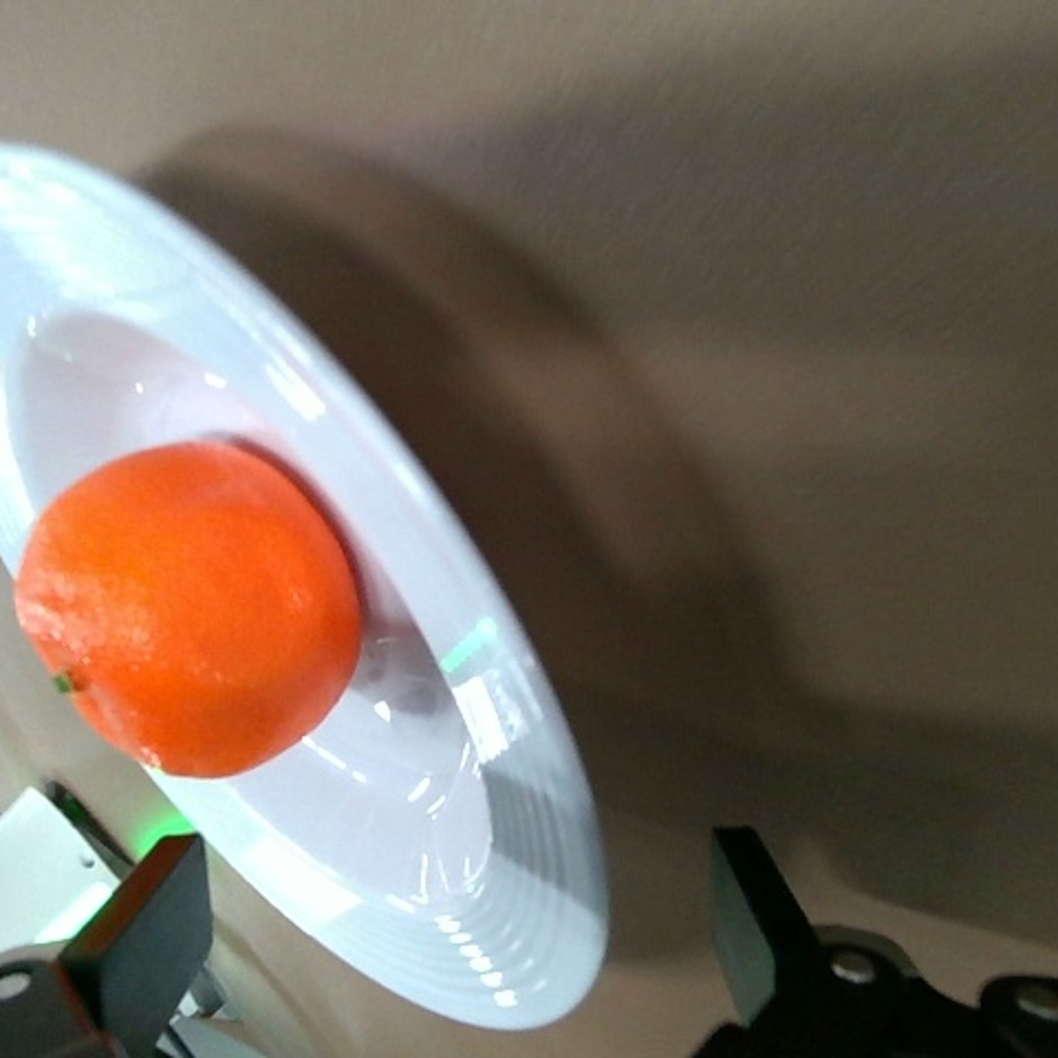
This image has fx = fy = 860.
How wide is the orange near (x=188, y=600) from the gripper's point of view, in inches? 2.3 inches
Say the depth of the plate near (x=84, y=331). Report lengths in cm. 17.0 centimeters
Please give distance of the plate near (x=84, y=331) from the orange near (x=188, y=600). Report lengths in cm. 6.2 centimeters
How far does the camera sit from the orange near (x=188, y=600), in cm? 15.1 centimeters
